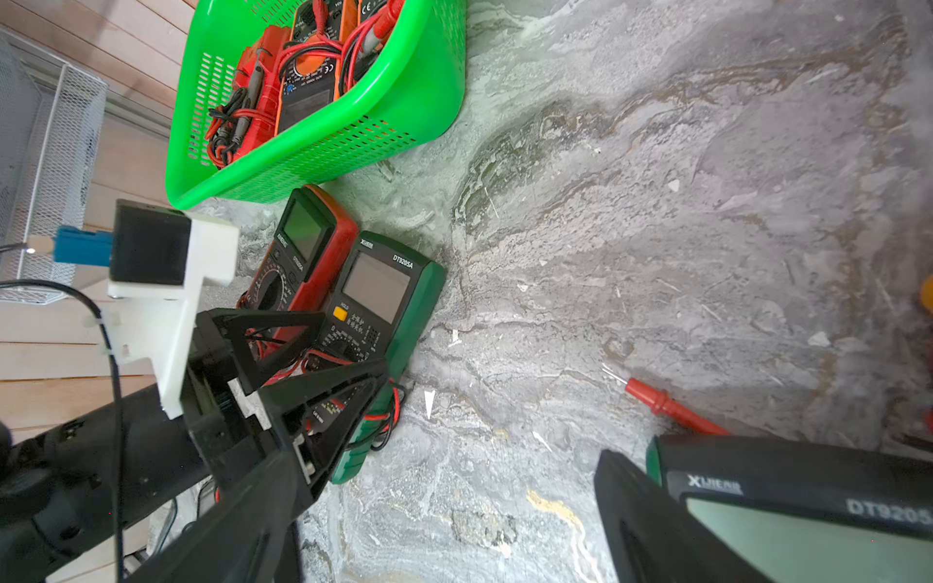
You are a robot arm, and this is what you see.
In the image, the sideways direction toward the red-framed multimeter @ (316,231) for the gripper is left.
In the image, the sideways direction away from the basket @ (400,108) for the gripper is right.
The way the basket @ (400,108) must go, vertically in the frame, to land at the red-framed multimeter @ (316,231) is down.
